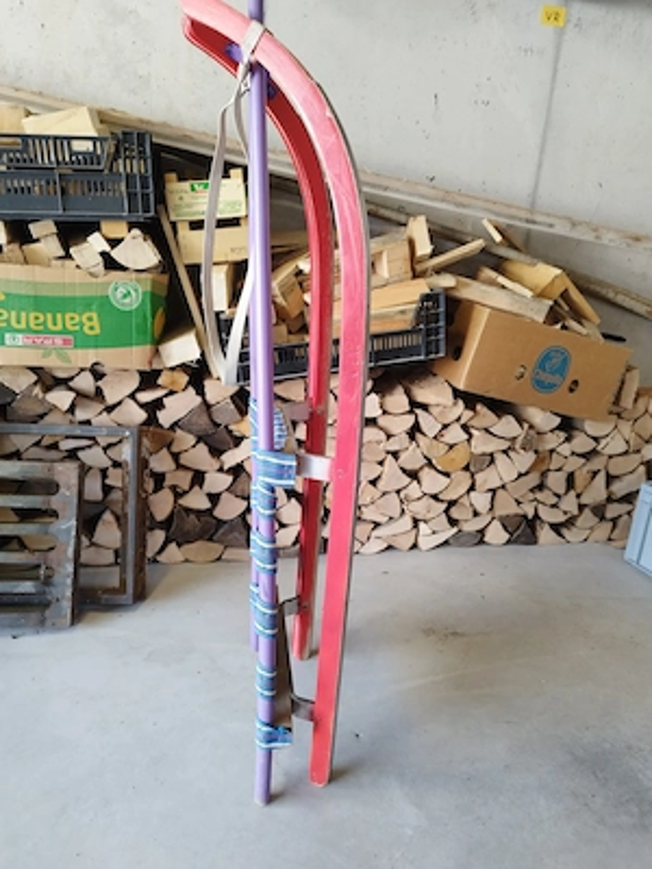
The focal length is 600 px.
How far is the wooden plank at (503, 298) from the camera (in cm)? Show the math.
Endpoints: (443, 277), (550, 307)
Actual size ≈ 35.5 cm
Apparent size = sqrt((550 - 443)^2 + (307 - 277)^2) = 111 px
Distance = focal length * actual size / apparent size = 600 * 35.5 / 111 = 191.9 cm
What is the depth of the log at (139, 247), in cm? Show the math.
Endpoints: (124, 237), (156, 267)
Actual size ≈ 12.4 cm
Apparent size = sqrt((156 - 124)^2 + (267 - 237)^2) = 44 px
Distance = focal length * actual size / apparent size = 600 * 12.4 / 44 = 169.1 cm
